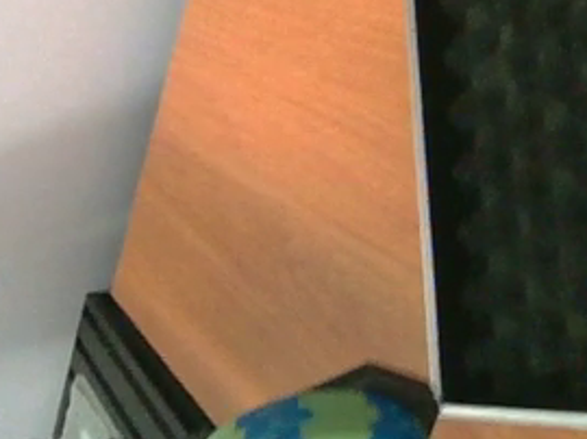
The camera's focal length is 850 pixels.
depth of the spot at (198, 350)
Report lengths in centimetres. Leave out the unit. 54.5
What distance is there between the spot at (229, 222) and the spot at (183, 390)? Report lengths in centimetres. Leave out the unit. 11.8
Please tell me the depth of the spot at (51, 205) as seen from the camera. Report lengths in centimetres. Leave out the unit. 65.1
